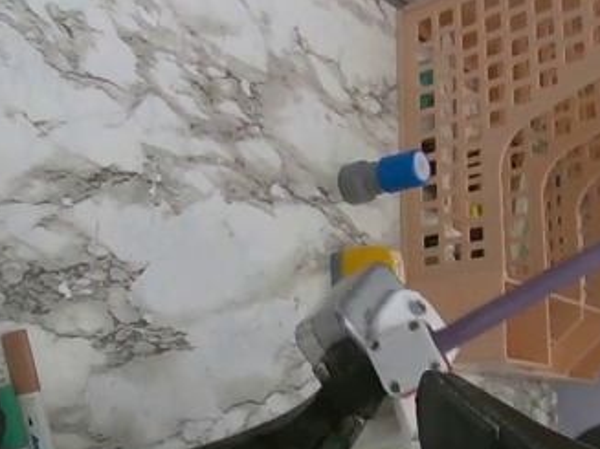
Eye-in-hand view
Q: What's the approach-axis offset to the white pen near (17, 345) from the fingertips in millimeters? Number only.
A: 124
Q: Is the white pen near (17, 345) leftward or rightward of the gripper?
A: left
